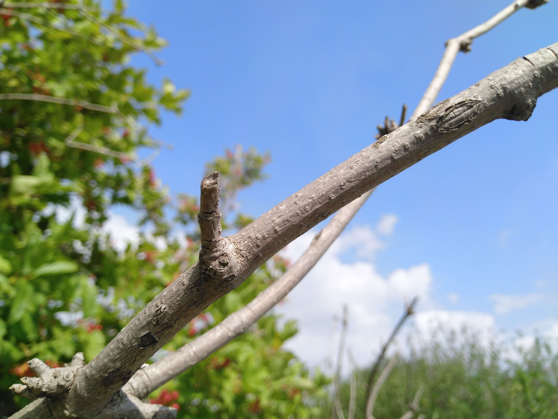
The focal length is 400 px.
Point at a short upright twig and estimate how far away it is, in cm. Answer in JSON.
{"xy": [388, 342], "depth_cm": 39.7}
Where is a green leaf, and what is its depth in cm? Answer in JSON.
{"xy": [56, 268], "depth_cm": 44.3}
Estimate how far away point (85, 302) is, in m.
0.491
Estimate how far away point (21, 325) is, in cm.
42.9
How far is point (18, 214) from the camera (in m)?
0.533
